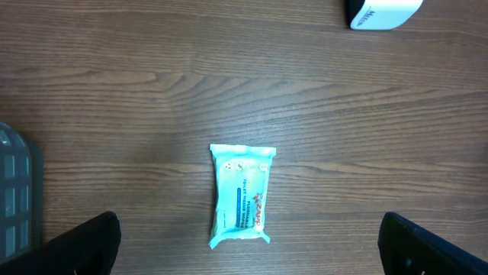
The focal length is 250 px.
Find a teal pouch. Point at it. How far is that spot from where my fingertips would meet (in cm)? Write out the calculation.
Where the fingertips would meet: at (243, 226), depth ≈ 9.5 cm
Teal pouch: at (241, 161), depth ≈ 32.5 cm
Ahead = object depth − fingertip depth = 32.5 − 9.5 = 23.0 cm
Right of the fingertips ≈ -0.5 cm
Down from the fingertips ≈ -0.3 cm
Straight-line distance = √(ahead² + right² + down²) = √(23.0² + (-0.5)² + (-0.3)²) = 23.0 cm
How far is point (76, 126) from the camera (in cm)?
31.6
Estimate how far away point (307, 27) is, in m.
0.38
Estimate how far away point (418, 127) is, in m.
0.39
